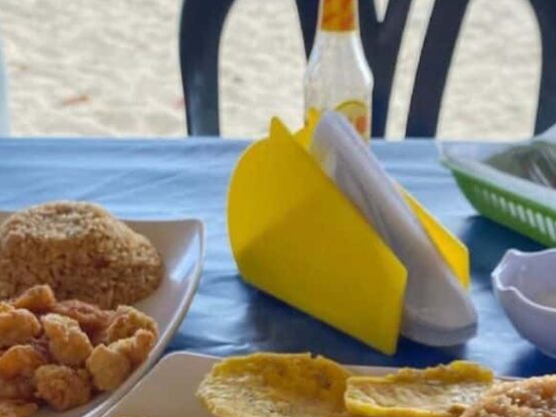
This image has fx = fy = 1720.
The physical width of the yellow plastic napkin dispenser at pixel (321,242) comes out to 10.7 cm.
In this image, the depth of the yellow plastic napkin dispenser at pixel (321,242) is roughly 83.7 cm.
